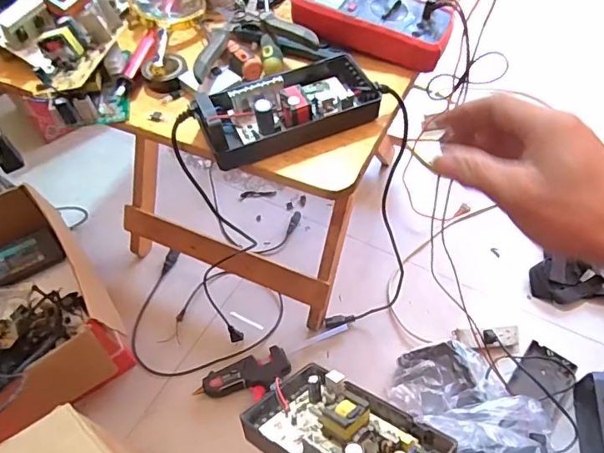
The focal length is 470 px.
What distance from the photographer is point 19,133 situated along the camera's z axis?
125.9cm

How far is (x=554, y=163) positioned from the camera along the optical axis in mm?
265

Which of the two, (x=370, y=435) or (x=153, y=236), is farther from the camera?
(x=153, y=236)

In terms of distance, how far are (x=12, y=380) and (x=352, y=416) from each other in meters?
0.590

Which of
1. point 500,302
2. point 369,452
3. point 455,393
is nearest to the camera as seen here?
point 369,452

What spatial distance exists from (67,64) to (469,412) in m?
0.739

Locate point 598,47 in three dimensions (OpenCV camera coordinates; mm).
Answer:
(995, -600, 1504)

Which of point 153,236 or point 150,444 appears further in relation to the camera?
point 153,236

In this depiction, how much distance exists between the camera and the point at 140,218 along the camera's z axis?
39.79 inches

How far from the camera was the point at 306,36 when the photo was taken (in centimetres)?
50.0

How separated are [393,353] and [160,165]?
615mm

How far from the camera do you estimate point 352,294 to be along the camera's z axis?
99.6 centimetres

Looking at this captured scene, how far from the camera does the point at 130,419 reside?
868 mm

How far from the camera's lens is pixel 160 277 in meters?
1.036

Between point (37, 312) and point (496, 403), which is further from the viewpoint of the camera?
point (37, 312)

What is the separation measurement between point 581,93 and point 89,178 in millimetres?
1452

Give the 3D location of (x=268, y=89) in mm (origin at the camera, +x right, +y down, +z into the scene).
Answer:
(-32, -137, 483)

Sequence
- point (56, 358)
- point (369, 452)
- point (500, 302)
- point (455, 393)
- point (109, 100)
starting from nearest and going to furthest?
point (369, 452), point (109, 100), point (56, 358), point (455, 393), point (500, 302)

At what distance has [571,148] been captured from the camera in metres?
0.260

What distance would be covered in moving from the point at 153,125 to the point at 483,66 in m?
1.231

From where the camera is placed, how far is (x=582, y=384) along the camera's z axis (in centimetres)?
77.8

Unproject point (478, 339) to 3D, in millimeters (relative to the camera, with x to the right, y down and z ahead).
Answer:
(333, 214, 842)

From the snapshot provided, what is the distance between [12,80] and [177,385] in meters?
0.583
